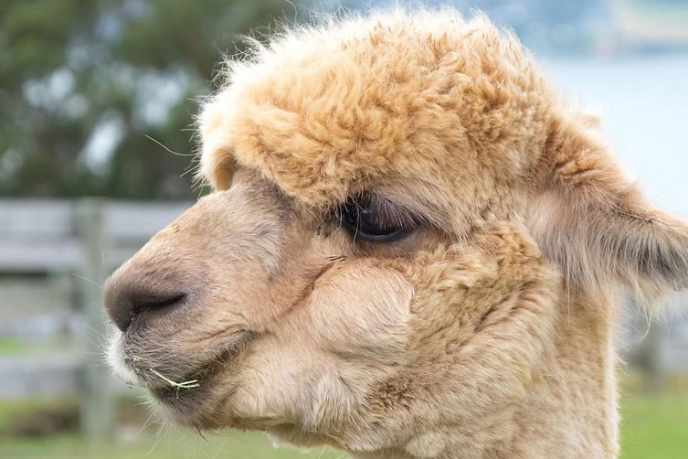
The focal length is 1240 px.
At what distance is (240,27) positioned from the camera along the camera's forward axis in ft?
60.0

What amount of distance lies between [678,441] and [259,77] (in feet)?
22.8

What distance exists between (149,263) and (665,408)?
8.74 metres

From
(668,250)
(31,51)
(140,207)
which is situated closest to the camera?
(668,250)

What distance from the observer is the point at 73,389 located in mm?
8843

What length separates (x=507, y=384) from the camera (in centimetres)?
251

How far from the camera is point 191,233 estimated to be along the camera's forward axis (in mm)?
2580

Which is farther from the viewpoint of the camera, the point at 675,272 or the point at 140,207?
the point at 140,207

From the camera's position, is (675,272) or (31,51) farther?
(31,51)

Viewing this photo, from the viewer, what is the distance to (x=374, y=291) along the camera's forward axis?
2520mm

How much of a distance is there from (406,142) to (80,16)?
1817 centimetres

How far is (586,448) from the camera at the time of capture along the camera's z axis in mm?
2613

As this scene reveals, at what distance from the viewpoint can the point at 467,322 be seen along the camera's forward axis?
2.53m

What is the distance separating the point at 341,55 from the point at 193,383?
75 centimetres

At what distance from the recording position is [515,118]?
2.62 m

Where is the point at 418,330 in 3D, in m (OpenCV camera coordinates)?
(0.15, 0.20, 2.50)

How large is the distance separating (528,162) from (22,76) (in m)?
17.2

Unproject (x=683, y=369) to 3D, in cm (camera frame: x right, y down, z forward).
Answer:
(322, 133, 1176)

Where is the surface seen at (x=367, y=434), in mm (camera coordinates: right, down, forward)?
(48, 416, 2529)

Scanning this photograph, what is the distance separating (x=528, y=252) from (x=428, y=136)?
1.05 feet

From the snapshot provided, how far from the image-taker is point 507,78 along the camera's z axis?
2.67 m

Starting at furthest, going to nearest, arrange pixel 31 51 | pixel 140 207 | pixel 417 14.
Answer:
pixel 31 51 → pixel 140 207 → pixel 417 14
